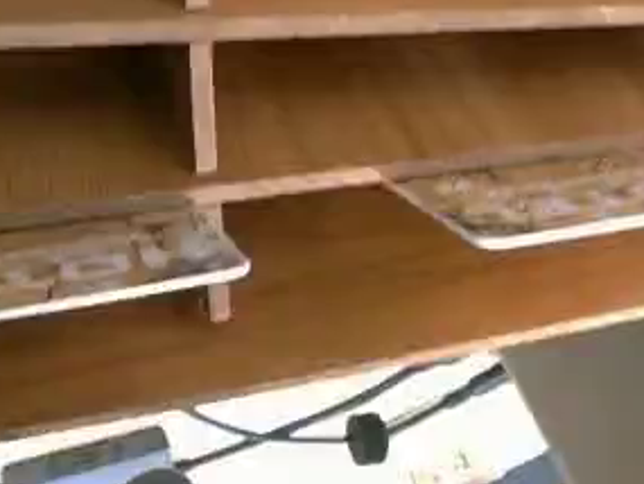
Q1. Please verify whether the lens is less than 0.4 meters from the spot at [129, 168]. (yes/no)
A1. yes

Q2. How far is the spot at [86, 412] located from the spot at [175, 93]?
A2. 0.055 meters

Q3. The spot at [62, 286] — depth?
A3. 0.133 meters

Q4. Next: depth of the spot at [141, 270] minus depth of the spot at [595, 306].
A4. -0.050 meters

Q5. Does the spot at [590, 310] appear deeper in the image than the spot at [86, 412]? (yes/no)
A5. yes

